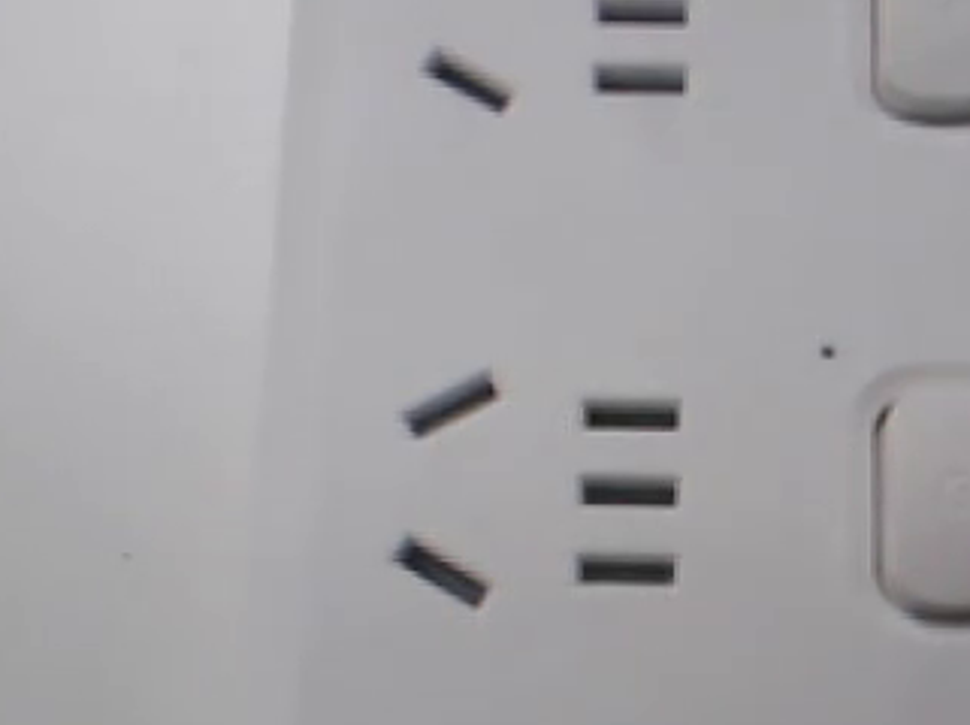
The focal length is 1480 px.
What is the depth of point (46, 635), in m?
0.146
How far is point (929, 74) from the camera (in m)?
0.122
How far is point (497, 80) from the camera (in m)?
0.122
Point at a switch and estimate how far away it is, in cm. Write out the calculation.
Position in the image: (956, 451)
Edges: (956, 382), (956, 617)
Apparent size = 617 − 382 = 235 px
True size ≈ 1.9 cm
Depth = focal length × true size / apparent size = 1480 × 1.9 / 235 = 12.0 cm
